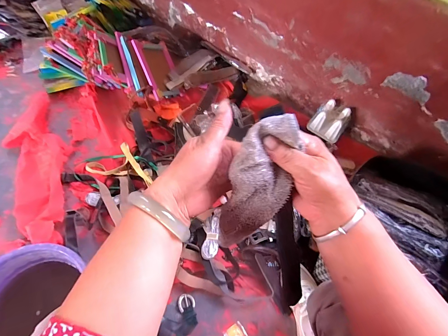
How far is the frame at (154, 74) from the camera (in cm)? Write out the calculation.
Edges: (133, 39), (159, 99)
Actual size ≈ 25.2 cm
Apparent size = √((159 - 133)² + (99 - 39)²) = 65 px
Focal length ≈ 260 px
Depth = focal length × actual size / apparent size = 260 × 25.2 / 65 = 100.8 cm
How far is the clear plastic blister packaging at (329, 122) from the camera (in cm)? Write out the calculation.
Edges: (343, 105), (320, 138)
Actual size ≈ 14.9 cm
Apparent size = √((343 - 320)² + (138 - 105)²) = 40 px
Depth = focal length × actual size / apparent size = 260 × 14.9 / 40 = 96.8 cm
